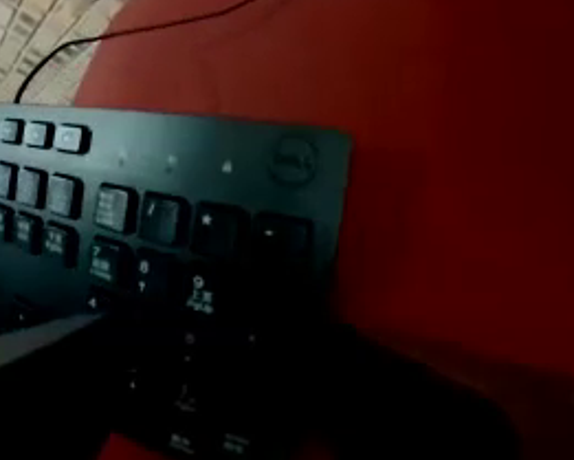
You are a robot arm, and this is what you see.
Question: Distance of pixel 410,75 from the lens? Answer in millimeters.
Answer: It's roughly 136 mm from the lens.

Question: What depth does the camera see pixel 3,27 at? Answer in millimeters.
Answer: Estimated at 516 mm.

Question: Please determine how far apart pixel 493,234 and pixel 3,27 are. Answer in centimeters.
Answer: Looks like 97.3 cm.

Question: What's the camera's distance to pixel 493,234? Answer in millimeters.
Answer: The depth is 109 mm.

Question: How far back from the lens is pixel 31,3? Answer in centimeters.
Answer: 44.6 cm.

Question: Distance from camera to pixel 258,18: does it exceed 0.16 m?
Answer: yes

